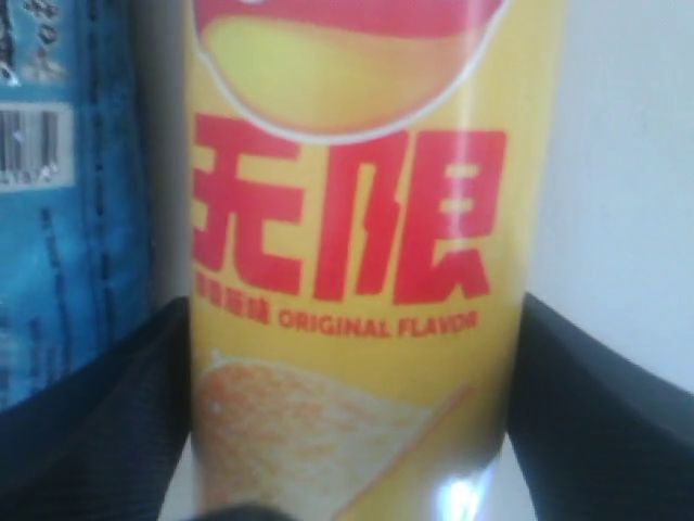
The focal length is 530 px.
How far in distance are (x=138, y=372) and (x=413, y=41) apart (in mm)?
67

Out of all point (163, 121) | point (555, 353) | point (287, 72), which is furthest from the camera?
point (163, 121)

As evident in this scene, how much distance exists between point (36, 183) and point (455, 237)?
7.7 centimetres

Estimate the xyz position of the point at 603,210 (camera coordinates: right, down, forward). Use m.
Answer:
(0.072, -0.007, 0.150)

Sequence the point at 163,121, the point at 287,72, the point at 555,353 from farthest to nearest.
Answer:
1. the point at 163,121
2. the point at 555,353
3. the point at 287,72

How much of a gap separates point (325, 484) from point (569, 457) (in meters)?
0.041

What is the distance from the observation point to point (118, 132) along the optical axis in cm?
11.5

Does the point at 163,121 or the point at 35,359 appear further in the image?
the point at 163,121

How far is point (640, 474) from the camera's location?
75 millimetres

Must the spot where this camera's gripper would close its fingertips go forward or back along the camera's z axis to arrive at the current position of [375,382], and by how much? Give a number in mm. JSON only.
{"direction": "back", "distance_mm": 34}

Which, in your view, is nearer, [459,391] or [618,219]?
[459,391]

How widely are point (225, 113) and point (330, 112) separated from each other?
1.7 cm

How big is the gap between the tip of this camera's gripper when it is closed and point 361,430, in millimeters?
33

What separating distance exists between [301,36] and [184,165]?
0.272 ft

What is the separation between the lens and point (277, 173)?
79mm

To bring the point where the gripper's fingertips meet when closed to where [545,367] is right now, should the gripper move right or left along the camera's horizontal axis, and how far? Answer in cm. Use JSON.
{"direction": "right", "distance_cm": 3.5}

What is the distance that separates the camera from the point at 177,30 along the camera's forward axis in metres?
0.139

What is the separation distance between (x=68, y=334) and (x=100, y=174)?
3.4 cm

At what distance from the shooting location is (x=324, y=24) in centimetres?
7.3

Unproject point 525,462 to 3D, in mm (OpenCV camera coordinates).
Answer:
(20, 25, 60)

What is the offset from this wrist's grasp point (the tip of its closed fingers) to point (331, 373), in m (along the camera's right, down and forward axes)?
(-0.004, -0.010, -0.035)

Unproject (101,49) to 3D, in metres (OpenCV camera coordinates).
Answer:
(-0.048, -0.037, 0.106)

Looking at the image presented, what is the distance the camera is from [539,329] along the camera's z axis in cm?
10.2

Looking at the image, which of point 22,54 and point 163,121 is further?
point 163,121

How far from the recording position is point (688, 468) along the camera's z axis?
0.221 feet

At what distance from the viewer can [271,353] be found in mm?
86

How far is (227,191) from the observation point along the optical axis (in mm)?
84
